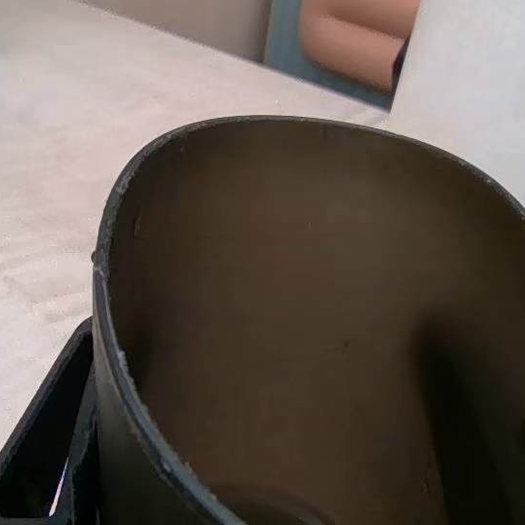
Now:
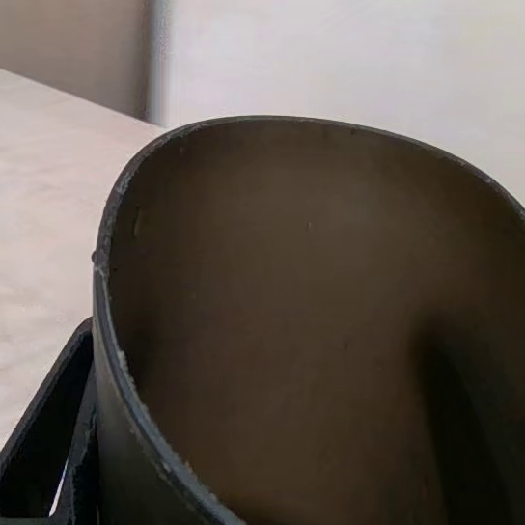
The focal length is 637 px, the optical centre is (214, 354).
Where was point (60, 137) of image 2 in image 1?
[212, 86]
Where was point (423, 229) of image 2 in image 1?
on the gripper
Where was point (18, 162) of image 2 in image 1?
[176, 107]
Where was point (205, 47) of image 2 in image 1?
out of view
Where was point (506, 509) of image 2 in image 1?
on the gripper
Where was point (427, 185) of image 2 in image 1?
on the gripper
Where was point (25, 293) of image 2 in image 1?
hidden
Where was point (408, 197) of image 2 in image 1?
on the gripper
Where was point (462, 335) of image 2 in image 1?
on the gripper
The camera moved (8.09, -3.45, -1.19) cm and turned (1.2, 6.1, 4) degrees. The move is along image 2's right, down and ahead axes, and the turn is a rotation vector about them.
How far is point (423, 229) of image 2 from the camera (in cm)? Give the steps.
In image 1: it moves with the camera, so can't triangulate
Depth ≈ 11.3 cm
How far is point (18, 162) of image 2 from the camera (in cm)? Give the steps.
In image 1: (176, 107)
Lens distortion: small
Without the rotation = (176, 107) rotated by (-1.2, -6.1, -4) degrees = (91, 125)
Parallax in x = 91 - 18 = 73 px
Pixels from centre = 91 - 214 = -123 px
Depth = (focal length · move right - pixels from centre · move ahead) / parallax = (637 · 8.09 - (-123) · (-1.19)) / 73 = (5153.33 - 146.37) / 73 = 5006.96 / 73 = 68.6 cm
